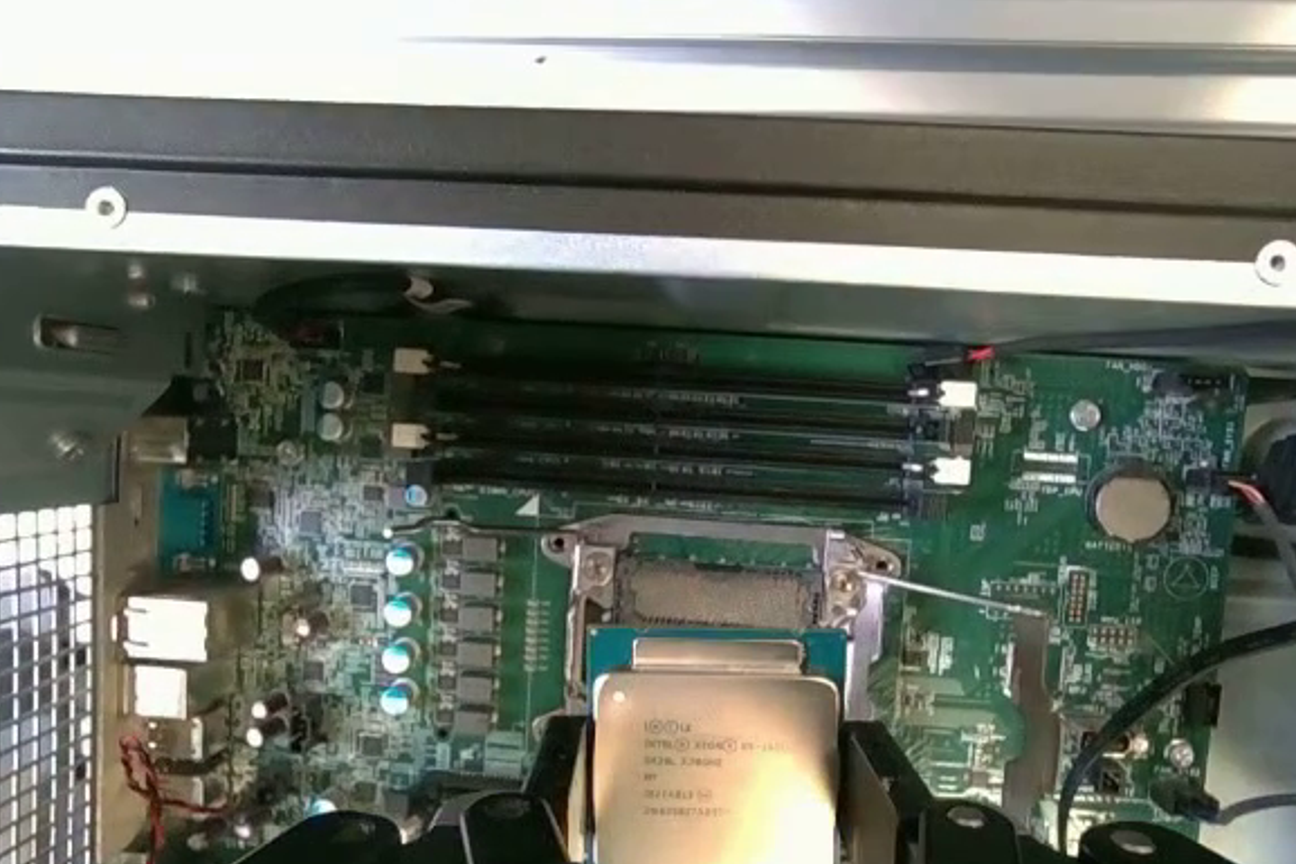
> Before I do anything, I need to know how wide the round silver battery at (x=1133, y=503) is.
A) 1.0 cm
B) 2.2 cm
B) 2.2 cm
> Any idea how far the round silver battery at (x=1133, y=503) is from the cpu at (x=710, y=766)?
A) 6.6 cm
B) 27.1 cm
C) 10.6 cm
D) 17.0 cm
D) 17.0 cm
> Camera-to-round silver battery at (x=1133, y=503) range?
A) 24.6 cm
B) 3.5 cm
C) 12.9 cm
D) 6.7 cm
A) 24.6 cm
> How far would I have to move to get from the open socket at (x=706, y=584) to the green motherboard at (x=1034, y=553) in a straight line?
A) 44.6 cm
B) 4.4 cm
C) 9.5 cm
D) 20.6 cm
C) 9.5 cm
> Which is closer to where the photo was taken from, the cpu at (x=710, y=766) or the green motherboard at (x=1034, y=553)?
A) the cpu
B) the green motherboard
A) the cpu
